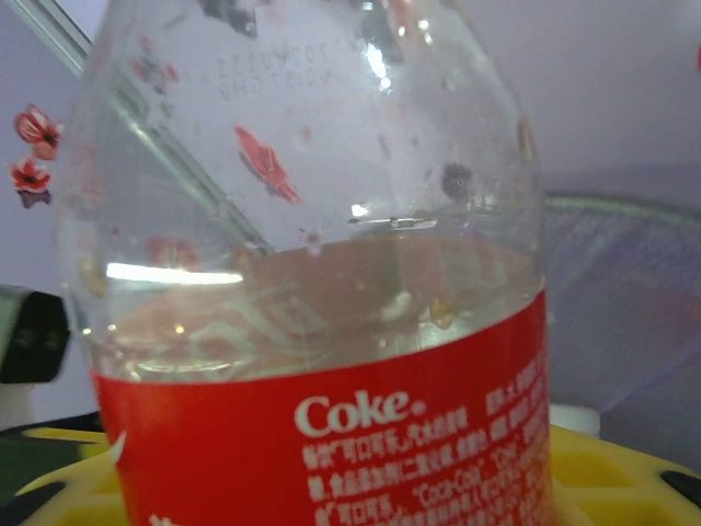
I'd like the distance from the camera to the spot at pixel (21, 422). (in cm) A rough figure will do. 20 cm.
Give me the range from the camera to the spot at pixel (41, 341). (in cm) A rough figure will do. 19 cm.
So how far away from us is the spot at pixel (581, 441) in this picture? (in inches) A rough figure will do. 3 in.
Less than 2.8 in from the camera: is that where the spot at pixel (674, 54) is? No.
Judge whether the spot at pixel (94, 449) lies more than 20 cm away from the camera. No.
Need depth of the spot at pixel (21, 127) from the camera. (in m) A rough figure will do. 0.52 m.
